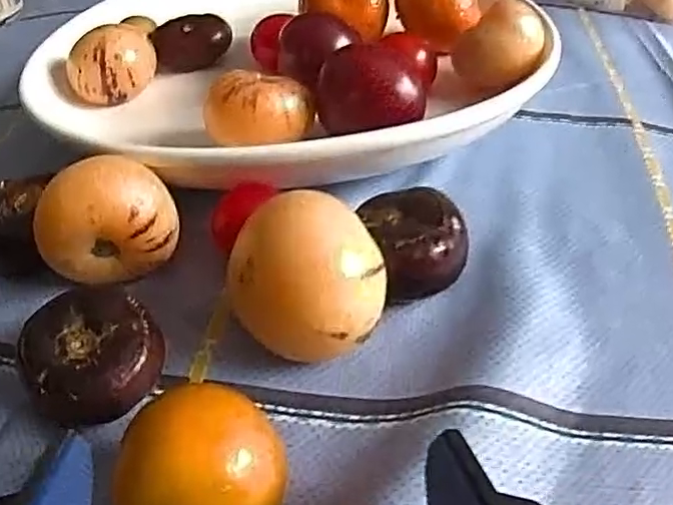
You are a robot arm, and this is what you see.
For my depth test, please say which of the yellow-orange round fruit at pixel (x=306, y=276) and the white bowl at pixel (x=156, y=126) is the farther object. the white bowl
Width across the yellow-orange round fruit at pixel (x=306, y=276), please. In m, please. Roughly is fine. 0.04 m
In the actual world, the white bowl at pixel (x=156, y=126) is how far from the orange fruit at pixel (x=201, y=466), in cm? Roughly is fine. 19 cm
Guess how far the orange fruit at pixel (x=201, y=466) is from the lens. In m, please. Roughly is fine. 0.12 m
